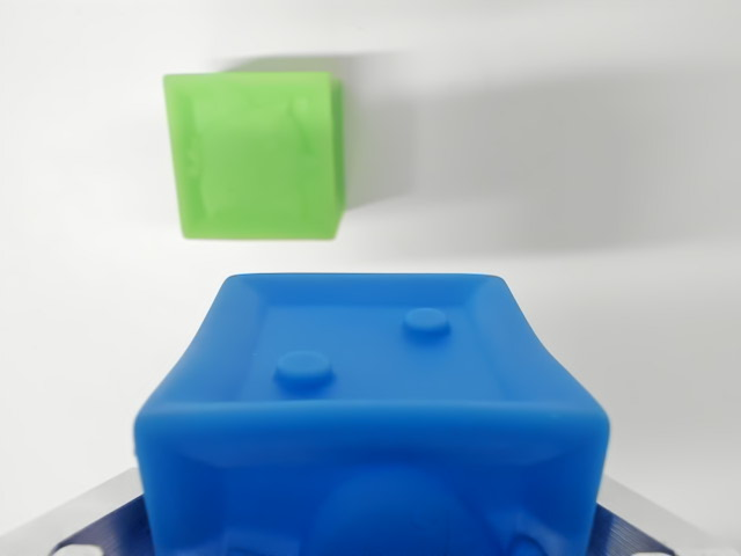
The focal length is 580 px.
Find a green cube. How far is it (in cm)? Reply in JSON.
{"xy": [256, 138], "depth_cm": 19.6}
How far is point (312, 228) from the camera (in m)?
0.206
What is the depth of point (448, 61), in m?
0.235
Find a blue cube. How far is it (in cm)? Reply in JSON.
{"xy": [420, 454], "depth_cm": 7.2}
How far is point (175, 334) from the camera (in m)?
0.272
